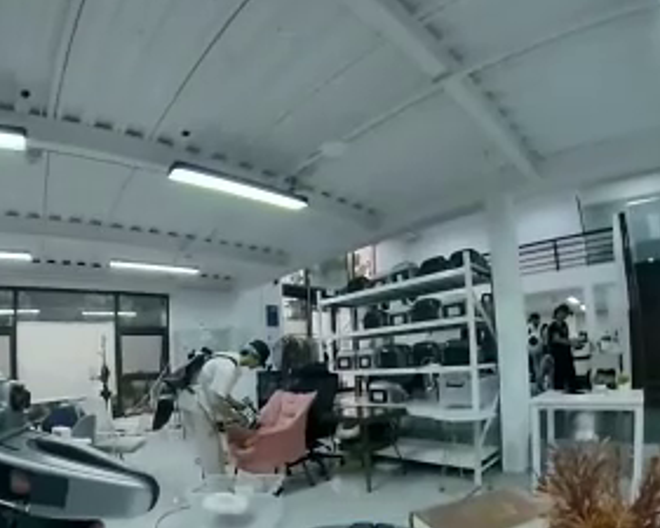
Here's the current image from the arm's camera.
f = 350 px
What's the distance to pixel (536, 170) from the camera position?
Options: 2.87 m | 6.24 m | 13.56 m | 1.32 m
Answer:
2.87 m
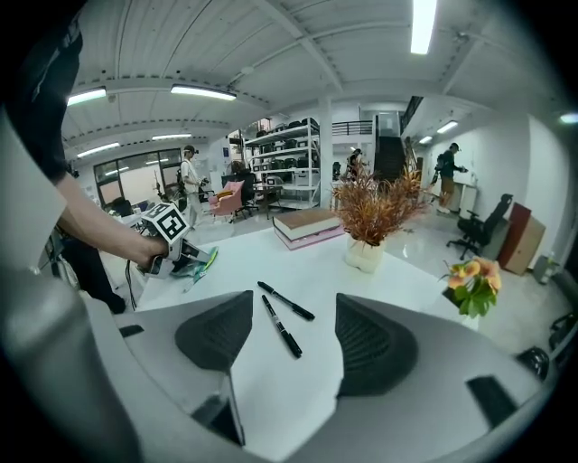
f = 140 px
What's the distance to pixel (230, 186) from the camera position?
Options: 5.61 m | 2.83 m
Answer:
2.83 m
